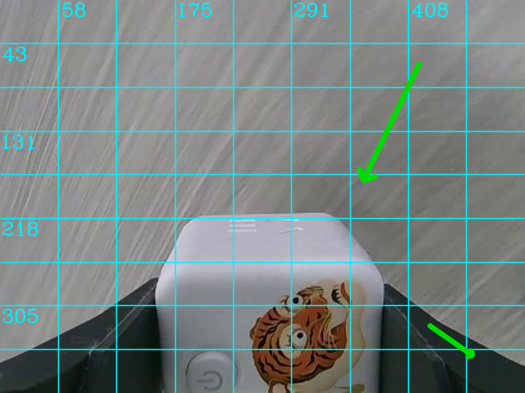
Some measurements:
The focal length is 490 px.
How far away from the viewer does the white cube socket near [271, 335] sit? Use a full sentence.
In camera coordinates, the white cube socket near [271, 335] has a depth of 11.3 centimeters.
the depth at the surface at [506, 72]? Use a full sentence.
Along the camera's viewing axis, the surface at [506, 72] is 18.1 centimeters out.
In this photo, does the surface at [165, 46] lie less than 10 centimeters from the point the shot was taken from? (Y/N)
N
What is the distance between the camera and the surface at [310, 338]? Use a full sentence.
The picture puts the surface at [310, 338] at a depth of 11.4 centimeters.
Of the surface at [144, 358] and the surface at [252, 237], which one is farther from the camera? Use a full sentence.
In terms of distance to the camera, between the surface at [252, 237] and the surface at [144, 358] the larger belongs to the surface at [252, 237].
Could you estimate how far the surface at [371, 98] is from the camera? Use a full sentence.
Seen from the camera, the surface at [371, 98] lies at a depth of 20.9 centimeters.
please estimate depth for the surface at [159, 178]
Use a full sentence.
From where the picture was taken, the surface at [159, 178] is about 27.7 centimeters away.
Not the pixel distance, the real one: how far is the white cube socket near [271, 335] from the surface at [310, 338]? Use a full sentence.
Measured point to point, the white cube socket near [271, 335] and the surface at [310, 338] are 1.0 centimeters apart.
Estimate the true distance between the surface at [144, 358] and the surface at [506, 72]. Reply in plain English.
Straight-line distance, the surface at [144, 358] to the surface at [506, 72]: 16.0 centimeters.
